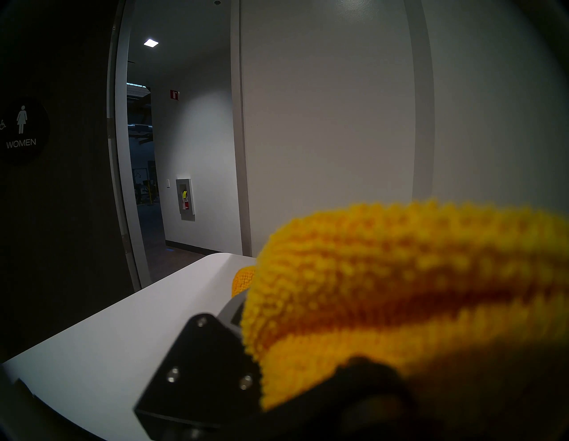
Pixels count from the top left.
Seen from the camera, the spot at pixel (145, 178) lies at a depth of 381.9 centimetres.
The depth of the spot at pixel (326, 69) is 46.6 centimetres.
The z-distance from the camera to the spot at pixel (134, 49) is 192.8 centimetres.
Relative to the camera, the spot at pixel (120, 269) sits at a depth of 112.7 centimetres.
